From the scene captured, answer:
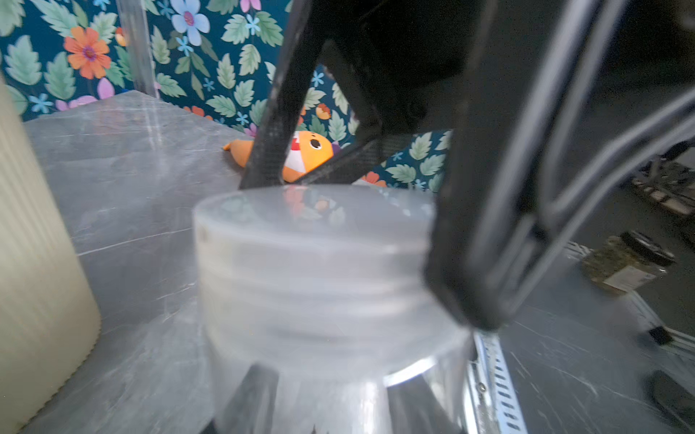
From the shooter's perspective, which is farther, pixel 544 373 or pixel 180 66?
pixel 180 66

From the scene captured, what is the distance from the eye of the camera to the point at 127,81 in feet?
1.906

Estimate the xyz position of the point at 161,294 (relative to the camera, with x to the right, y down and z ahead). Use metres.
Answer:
(-0.207, 0.084, 0.288)

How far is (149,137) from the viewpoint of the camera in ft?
1.602

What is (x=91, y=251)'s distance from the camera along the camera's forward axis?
0.299 m

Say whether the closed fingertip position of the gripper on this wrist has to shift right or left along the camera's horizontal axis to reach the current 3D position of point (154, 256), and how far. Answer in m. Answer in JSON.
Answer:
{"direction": "left", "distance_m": 0.238}

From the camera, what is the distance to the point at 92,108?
499mm

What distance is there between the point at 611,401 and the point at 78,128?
3.254 feet

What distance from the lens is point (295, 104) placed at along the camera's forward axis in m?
0.087

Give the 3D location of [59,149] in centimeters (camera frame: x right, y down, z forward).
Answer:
(-45.4, -10.7, 39.7)

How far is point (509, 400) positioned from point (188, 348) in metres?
0.407

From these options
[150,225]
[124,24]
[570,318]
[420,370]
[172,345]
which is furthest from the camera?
[124,24]

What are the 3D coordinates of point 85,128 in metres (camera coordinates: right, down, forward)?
(-0.467, -0.159, 0.452)

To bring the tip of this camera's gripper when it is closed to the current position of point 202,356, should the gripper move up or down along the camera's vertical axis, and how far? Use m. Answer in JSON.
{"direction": "down", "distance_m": 0.086}

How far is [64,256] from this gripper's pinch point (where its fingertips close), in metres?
0.235

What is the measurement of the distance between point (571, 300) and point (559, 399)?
269mm

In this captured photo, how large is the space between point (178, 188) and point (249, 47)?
0.335 meters

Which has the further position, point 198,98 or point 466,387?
point 198,98

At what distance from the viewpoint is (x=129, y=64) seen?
0.571 metres

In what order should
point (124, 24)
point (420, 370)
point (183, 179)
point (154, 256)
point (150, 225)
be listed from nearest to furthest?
1. point (420, 370)
2. point (154, 256)
3. point (150, 225)
4. point (183, 179)
5. point (124, 24)

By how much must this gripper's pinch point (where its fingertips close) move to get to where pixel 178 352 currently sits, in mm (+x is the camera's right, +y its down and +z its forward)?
(-164, 80, 157)

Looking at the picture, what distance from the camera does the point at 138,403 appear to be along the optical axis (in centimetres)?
21.7

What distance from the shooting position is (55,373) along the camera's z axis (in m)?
0.205

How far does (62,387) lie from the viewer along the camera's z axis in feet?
0.688

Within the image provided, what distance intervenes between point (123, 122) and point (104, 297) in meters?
0.395

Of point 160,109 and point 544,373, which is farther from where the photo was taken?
point 160,109
